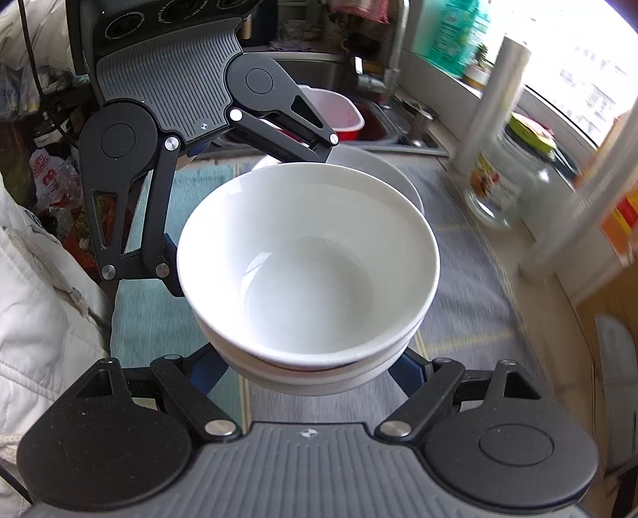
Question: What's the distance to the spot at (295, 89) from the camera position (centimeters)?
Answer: 16.1 centimeters.

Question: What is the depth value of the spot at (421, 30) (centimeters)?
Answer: 51.5 centimeters.

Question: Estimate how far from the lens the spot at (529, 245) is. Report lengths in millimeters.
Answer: 354 millimeters.

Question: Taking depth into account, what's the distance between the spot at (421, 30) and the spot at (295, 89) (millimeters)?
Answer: 673 millimeters.

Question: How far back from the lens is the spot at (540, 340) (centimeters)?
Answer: 26.3 centimeters.

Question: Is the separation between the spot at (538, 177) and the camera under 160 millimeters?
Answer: No.

